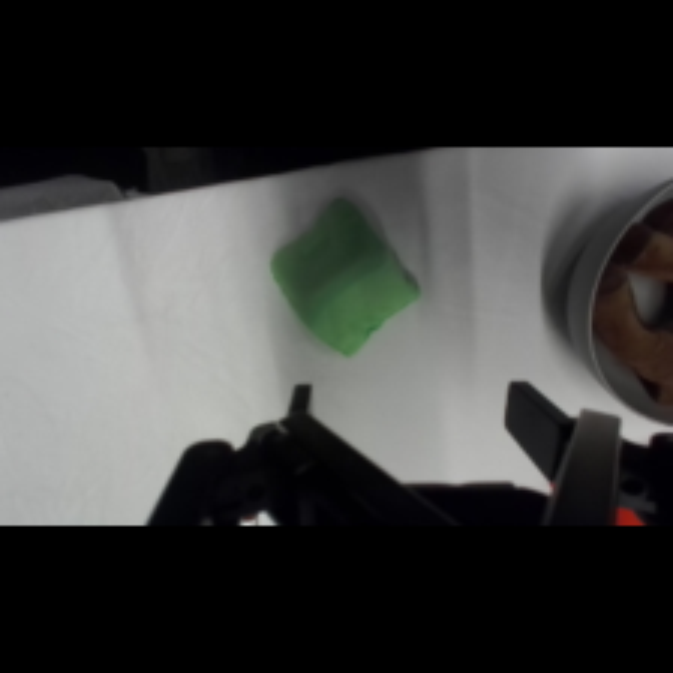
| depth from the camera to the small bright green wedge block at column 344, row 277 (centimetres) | 25.6 |
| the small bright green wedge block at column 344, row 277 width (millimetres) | 82 |
